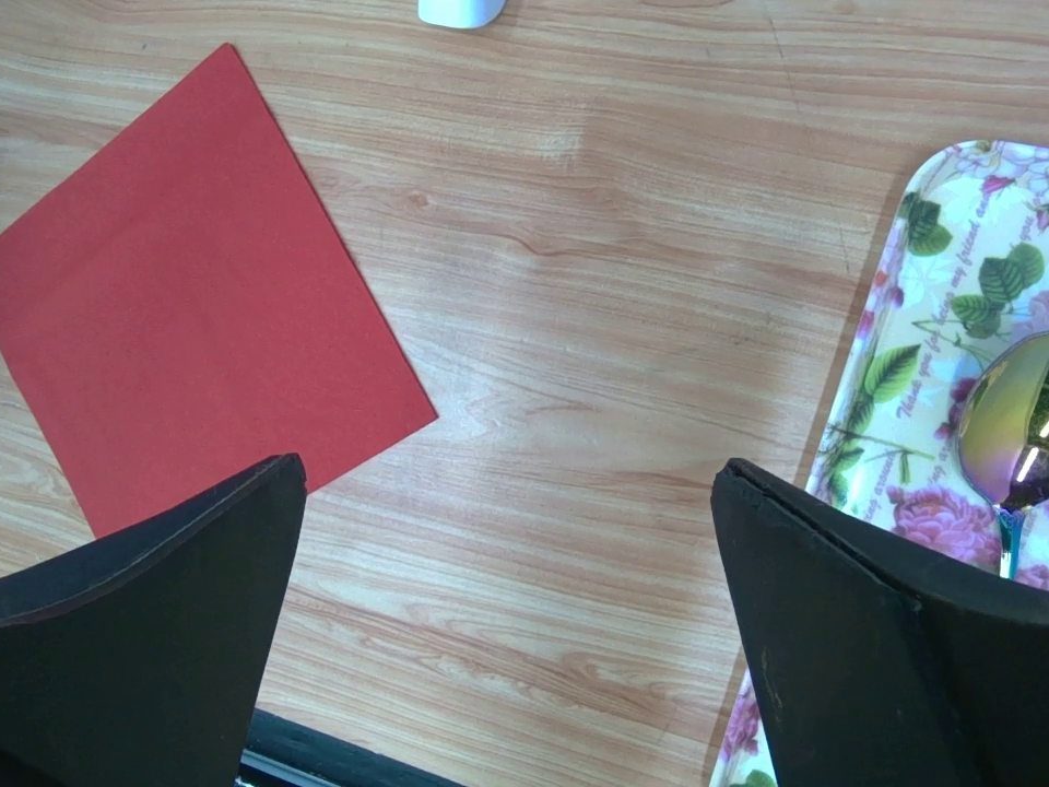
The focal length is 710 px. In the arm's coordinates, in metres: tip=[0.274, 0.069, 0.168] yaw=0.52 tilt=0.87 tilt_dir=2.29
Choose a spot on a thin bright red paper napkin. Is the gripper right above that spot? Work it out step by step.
Thin bright red paper napkin: at (197, 342)
Spot straight below the gripper: (591, 417)
Offset right in the image ≈ -0.193 m
Offset up in the image ≈ 0.035 m
Image right, in the arm's axes = (cos(yaw), sin(yaw)) = (cos(0.52), sin(0.52)) = (0.868, 0.497)
Image up, in the arm's axes = (-sin(yaw), cos(yaw)) = (-0.497, 0.868)
Move = offset right × image right + offset up × image up = -0.193 × (0.868, 0.497) + 0.035 × (-0.497, 0.868) = (-0.185, -0.066) m
Target = tip + move = (0.274, 0.069) + (-0.185, -0.066) = (0.089, 0.003) m
Distance to move = √((-0.185)² + (-0.066)²) = 0.196 m
Lined up (within 0.02 m)? 0.196 ≥ 0.02, so no
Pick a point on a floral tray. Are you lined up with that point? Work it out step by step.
Floral tray: at (1047, 238)
Spot straight below the gripper: (591, 417)
Offset right in the image ≈ 0.166 m
Offset up in the image ≈ 0.067 m
Image right, in the arm's axes = (cos(yaw), sin(yaw)) = (cos(0.52), sin(0.52)) = (0.868, 0.497)
Image up, in the arm's axes = (-sin(yaw), cos(yaw)) = (-0.497, 0.868)
Move = offset right × image right + offset up × image up = 0.166 × (0.868, 0.497) + 0.067 × (-0.497, 0.868) = (0.111, 0.141) m
Target = tip + move = (0.274, 0.069) + (0.111, 0.141) = (0.385, 0.210) m
Distance to move = √(0.111² + 0.141²) = 0.179 m
Lined up (within 0.02 m)? 0.179 ≥ 0.02, so no
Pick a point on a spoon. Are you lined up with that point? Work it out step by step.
Spoon: at (1037, 400)
Spot straight below the gripper: (591, 417)
Offset right in the image ≈ 0.151 m
Offset up in the image ≈ 0.010 m
Image right, in the arm's axes = (cos(yaw), sin(yaw)) = (cos(0.52), sin(0.52)) = (0.868, 0.497)
Image up, in the arm's axes = (-sin(yaw), cos(yaw)) = (-0.497, 0.868)
Move = offset right × image right + offset up × image up = 0.151 × (0.868, 0.497) + 0.010 × (-0.497, 0.868) = (0.126, 0.084) m
Target = tip + move = (0.274, 0.069) + (0.126, 0.084) = (0.400, 0.153) m
Distance to move = √(0.126² + 0.084²) = 0.151 m
Lined up (within 0.02 m)? 0.151 ≥ 0.02, so no
